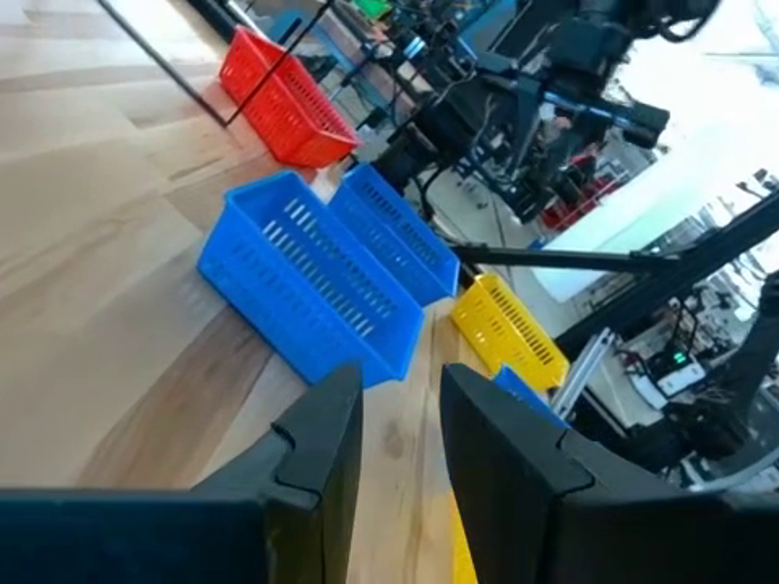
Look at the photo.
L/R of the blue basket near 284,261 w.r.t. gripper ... left
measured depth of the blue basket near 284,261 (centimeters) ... 31.2
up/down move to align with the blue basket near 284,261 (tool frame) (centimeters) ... down: 3.2
